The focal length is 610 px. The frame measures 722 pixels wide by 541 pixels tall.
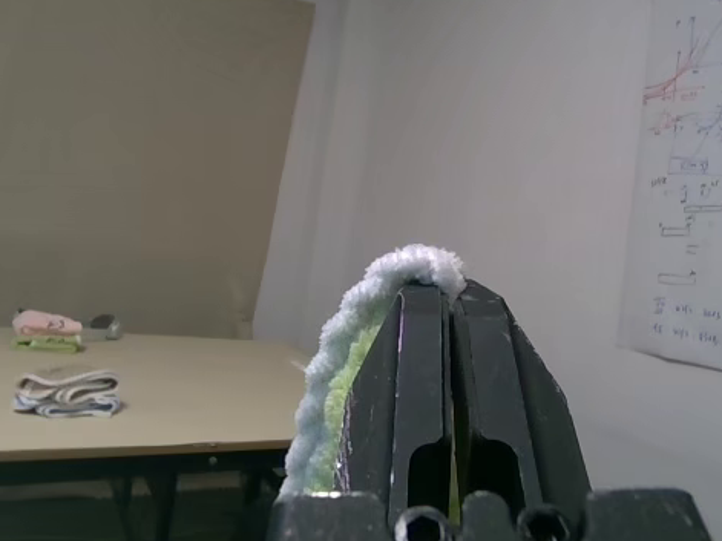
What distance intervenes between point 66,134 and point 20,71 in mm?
216

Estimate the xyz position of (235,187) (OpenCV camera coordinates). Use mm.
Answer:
(-444, -295, 2158)

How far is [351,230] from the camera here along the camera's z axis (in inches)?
87.25

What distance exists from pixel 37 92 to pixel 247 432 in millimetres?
1283

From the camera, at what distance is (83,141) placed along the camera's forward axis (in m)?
1.90

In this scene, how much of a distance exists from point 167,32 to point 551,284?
1.49 m

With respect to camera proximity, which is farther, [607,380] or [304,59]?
[304,59]

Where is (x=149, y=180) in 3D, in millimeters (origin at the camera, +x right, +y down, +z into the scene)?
(-699, -301, 2015)

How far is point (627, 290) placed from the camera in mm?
1239

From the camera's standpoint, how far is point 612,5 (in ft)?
4.34

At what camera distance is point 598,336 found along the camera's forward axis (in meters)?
1.29

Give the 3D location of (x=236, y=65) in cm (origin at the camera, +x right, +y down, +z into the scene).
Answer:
(-43.7, -72.7, 211.6)

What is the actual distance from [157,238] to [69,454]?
1.11m

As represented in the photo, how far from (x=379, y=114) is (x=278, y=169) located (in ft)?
1.39

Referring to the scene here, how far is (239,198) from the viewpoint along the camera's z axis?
7.113 feet

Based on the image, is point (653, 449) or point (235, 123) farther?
point (235, 123)

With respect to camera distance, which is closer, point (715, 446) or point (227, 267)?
point (715, 446)

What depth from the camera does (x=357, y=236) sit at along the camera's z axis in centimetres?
218.0

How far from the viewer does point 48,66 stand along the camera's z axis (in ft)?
6.01

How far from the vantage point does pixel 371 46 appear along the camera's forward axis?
220.7 centimetres

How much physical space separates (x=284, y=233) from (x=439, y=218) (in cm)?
69.5
